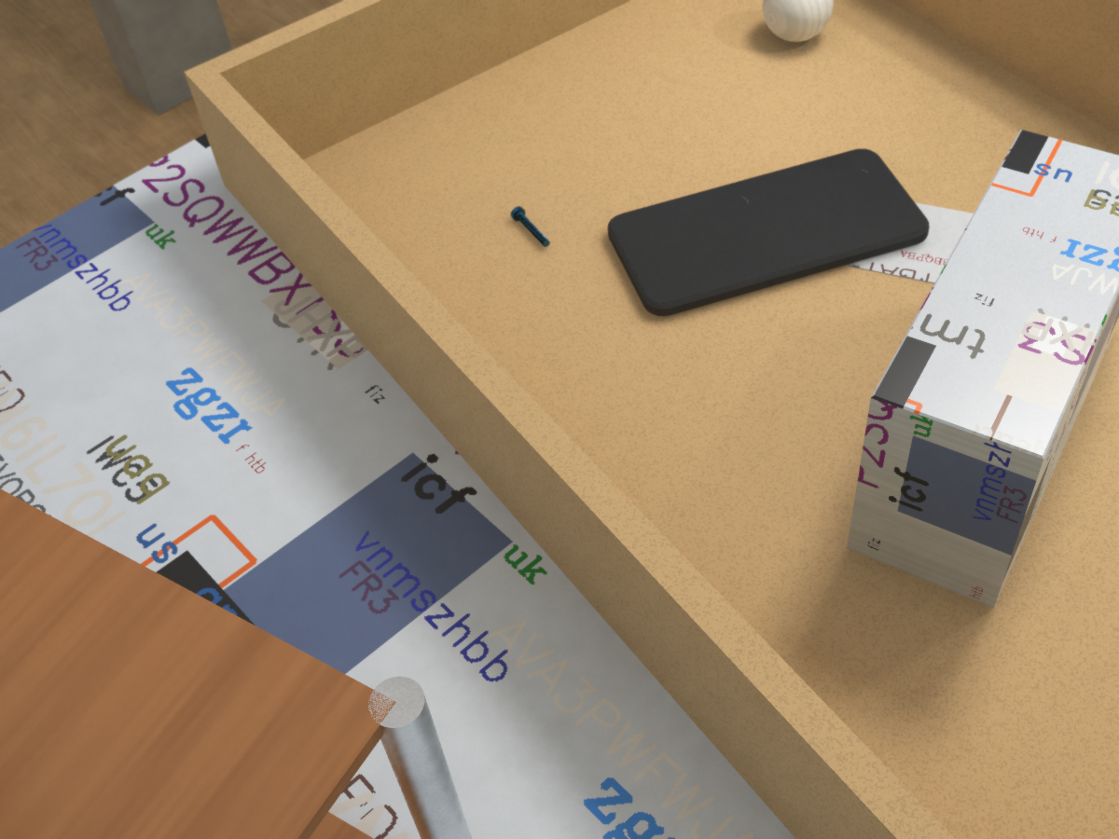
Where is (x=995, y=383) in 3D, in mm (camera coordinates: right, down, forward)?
(155, -13, 468)

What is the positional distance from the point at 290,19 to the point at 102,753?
1.929 m

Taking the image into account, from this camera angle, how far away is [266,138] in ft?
2.074

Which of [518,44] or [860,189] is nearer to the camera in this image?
[860,189]

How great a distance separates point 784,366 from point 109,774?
0.364 m

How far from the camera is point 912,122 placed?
0.713 metres

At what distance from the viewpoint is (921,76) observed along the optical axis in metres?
0.738

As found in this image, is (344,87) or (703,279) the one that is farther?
(344,87)

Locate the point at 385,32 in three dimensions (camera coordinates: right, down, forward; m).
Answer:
(-0.094, -0.210, 0.714)

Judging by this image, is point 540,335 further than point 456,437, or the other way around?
point 540,335

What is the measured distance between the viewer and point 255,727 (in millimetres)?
351

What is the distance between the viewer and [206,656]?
14.42 inches

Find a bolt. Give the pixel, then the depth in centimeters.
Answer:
(521, 217), 68.2 centimeters

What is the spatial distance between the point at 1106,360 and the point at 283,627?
1.253 feet

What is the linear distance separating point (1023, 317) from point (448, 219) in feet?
1.035

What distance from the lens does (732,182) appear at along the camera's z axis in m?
0.694

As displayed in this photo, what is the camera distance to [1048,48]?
2.305 ft

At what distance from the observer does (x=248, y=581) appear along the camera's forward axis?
56.1 centimetres
